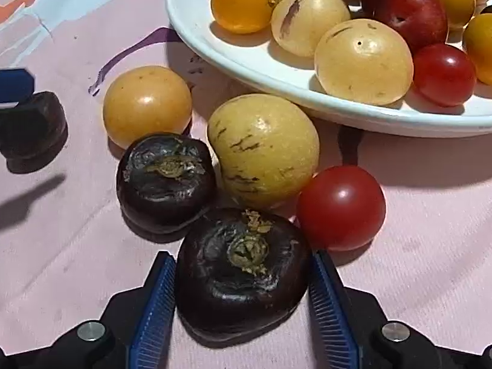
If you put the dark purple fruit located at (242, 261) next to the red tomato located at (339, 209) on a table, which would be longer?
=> the dark purple fruit
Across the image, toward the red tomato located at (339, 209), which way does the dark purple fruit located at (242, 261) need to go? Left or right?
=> right
